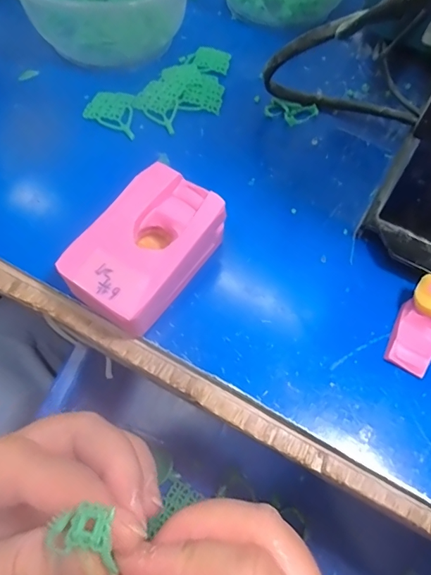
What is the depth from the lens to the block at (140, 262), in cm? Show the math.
Edge pixels: (194, 184), (91, 309)
Physical size across the line of sight ≈ 7.9 cm
Apparent size = √((194 − 91)² + (309 − 184)²) = 162 px
Focal length ≈ 430 px
Depth = focal length × physical size ÷ apparent size = 430 × 7.9 ÷ 162 = 21.0 cm
